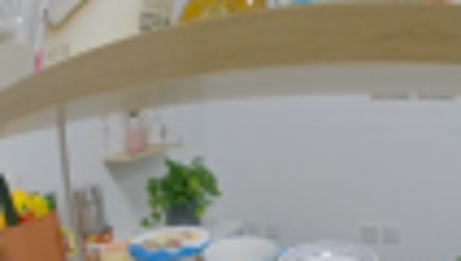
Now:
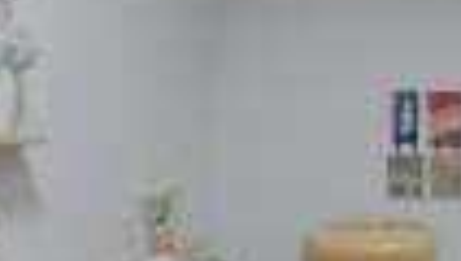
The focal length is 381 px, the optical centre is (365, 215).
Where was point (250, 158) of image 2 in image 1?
hidden
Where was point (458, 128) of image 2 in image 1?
hidden
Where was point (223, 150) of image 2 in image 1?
hidden
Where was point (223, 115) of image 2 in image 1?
hidden
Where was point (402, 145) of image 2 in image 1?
hidden
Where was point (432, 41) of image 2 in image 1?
out of view
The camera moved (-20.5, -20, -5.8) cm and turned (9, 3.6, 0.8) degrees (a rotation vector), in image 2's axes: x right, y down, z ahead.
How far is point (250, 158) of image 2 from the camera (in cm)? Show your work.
Same point in image 1: hidden, so can't triangulate
Estimated depth ~ 195.3 cm
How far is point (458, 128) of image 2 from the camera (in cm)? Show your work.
Same point in image 1: hidden, so can't triangulate
Estimated depth ~ 188.1 cm
